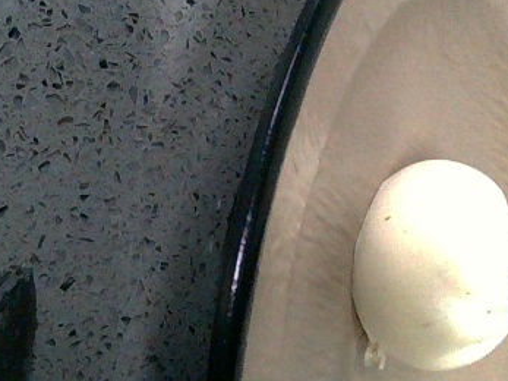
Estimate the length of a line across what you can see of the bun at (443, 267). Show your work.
True size ≈ 5.5 cm
Opposite edges: (436, 371), (451, 161)
Size in pixels = sqrt((451 - 436)^2 + (371 - 161)^2) = 211 px
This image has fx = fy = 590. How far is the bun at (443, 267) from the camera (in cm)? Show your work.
Depth = focal length * true size / size in pixels = 590 * 5.5 / 211 = 15.4 cm
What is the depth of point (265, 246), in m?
0.09
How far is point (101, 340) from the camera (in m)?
0.13
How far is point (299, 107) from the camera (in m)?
0.08
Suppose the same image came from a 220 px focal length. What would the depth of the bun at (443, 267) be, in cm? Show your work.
Depth = focal length * true size / size in pixels = 220 * 5.5 / 211 = 5.7 cm
